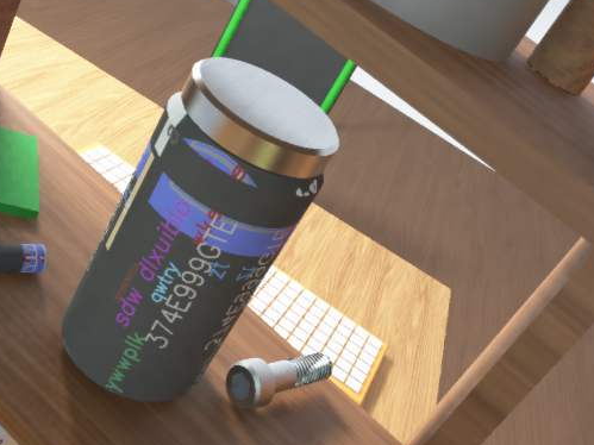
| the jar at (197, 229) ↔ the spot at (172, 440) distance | 0.109 metres. |
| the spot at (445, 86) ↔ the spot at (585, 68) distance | 0.101 metres. |
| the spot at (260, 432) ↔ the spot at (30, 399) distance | 0.112 metres. |
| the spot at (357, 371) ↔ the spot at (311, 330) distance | 0.069 metres. |
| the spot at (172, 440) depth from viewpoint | 0.350 metres. |
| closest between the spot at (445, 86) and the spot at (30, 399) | The spot at (445, 86). |
